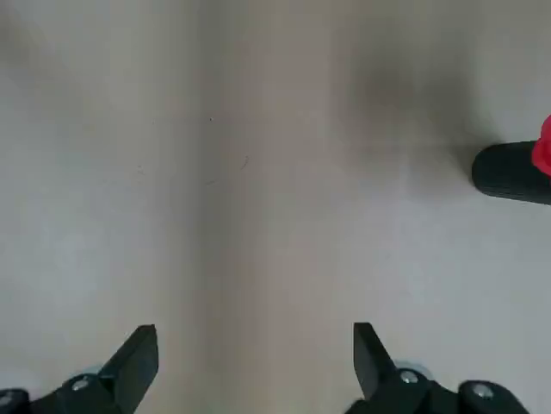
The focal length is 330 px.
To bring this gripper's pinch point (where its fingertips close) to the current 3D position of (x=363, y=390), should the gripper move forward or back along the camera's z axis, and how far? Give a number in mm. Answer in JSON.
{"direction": "back", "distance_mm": 35}

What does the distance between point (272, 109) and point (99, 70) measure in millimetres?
313

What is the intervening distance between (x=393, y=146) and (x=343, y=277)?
10.19 inches

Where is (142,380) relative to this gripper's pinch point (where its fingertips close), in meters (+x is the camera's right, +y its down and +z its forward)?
(-0.044, 0.012, -0.027)

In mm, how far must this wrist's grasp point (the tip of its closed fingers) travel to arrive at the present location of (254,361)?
558

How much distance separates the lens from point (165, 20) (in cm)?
57.4

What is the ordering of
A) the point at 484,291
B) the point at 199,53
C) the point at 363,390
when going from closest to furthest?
the point at 363,390 → the point at 199,53 → the point at 484,291

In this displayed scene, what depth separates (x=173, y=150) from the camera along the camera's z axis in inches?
23.66

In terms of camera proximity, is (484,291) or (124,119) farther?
(484,291)

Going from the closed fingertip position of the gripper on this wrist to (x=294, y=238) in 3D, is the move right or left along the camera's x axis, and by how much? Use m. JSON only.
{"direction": "right", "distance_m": 0.041}

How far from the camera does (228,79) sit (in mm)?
586

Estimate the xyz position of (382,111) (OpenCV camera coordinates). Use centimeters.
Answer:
(18.9, -17.3, 59.3)

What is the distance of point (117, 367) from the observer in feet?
0.359

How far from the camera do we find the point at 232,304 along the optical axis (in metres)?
0.639

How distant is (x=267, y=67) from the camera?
0.584 m

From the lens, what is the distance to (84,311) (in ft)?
2.103

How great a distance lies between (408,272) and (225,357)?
392mm

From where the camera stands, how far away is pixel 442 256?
62.7cm

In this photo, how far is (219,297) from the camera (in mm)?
637

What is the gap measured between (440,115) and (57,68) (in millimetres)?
686

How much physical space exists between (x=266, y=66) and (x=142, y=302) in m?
0.494

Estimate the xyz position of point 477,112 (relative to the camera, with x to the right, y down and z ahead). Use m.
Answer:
(0.360, -0.172, 0.593)

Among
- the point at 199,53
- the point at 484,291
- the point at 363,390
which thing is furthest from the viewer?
the point at 484,291

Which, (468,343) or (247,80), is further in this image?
(468,343)

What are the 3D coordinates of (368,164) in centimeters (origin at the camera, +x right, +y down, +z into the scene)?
(16.6, -8.0, 60.5)

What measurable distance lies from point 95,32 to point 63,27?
0.181 ft

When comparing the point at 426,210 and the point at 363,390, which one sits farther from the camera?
the point at 426,210
